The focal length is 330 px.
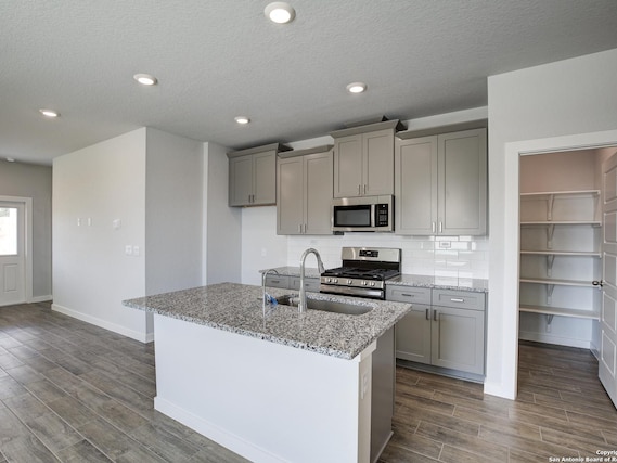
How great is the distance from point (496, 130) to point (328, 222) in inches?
78.9

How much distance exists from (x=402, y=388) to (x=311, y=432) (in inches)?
59.0

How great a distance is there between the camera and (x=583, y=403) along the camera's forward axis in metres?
2.69

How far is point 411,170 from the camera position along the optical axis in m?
3.52

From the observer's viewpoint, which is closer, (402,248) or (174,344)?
(174,344)

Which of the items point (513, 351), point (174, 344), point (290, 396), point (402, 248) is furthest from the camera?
point (402, 248)

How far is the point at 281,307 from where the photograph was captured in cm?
212

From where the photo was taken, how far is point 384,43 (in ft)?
7.40

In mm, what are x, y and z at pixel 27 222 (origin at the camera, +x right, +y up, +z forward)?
(-5328, 166, 5939)

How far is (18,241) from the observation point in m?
5.89

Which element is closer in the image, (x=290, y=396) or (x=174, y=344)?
(x=290, y=396)

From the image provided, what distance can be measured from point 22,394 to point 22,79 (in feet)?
8.71

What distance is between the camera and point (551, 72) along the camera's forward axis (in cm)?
257

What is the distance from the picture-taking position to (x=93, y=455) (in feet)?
6.39

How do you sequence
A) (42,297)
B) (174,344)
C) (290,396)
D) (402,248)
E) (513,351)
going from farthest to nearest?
(42,297) → (402,248) → (513,351) → (174,344) → (290,396)

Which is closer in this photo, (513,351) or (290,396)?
(290,396)

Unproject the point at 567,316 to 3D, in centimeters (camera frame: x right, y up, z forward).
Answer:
(290, -95, 378)

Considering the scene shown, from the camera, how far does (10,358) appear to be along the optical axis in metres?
3.39

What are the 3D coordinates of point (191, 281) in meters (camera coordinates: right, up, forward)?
(-1.66, -0.70, 4.53)

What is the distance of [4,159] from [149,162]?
151 inches

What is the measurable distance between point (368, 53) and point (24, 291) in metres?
7.24

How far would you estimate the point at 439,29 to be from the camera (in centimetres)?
211

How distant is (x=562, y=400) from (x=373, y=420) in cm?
191
